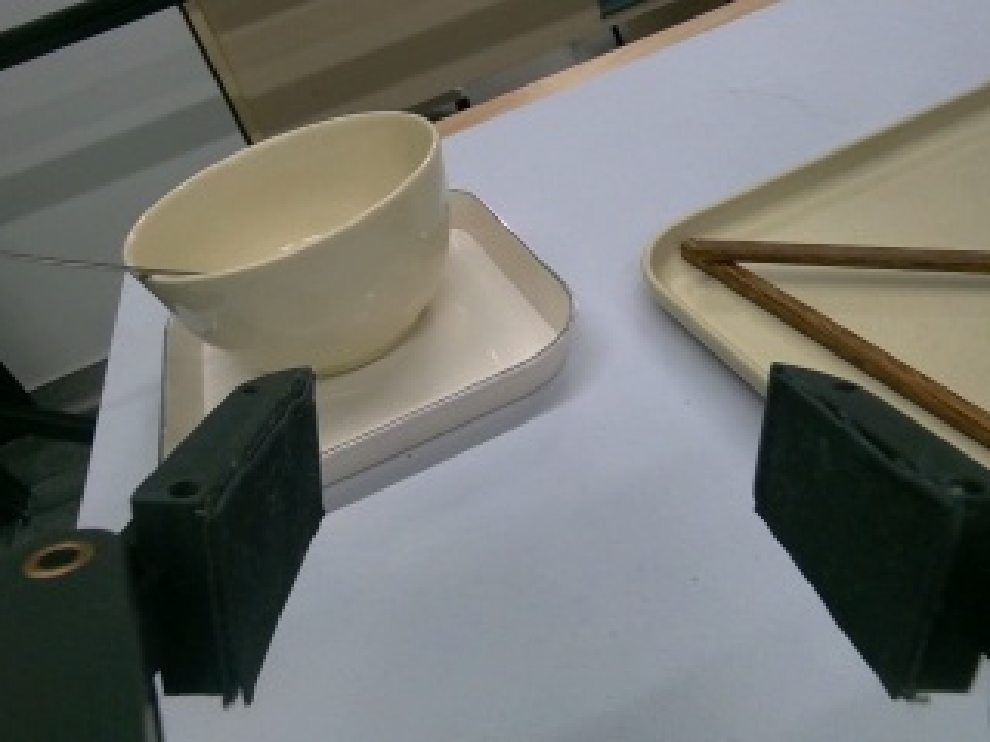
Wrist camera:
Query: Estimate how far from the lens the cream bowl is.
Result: about 210 millimeters
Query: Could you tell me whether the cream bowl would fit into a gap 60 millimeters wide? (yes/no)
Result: no
